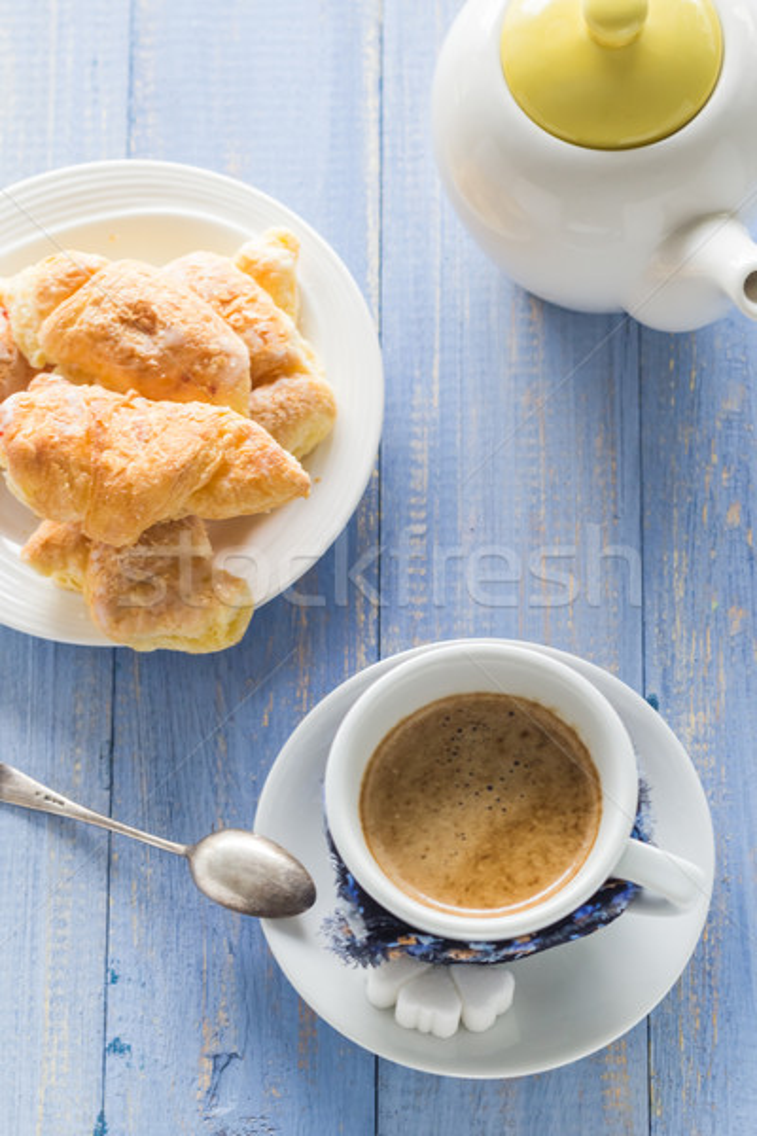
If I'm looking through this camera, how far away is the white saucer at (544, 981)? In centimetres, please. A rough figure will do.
62 cm
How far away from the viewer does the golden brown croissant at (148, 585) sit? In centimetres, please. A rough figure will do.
63 cm
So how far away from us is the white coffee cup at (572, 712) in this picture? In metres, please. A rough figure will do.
0.60 m
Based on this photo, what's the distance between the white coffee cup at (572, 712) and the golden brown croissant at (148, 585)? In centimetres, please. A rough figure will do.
14 cm
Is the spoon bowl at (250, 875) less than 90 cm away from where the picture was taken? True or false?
true
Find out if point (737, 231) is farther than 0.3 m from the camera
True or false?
true
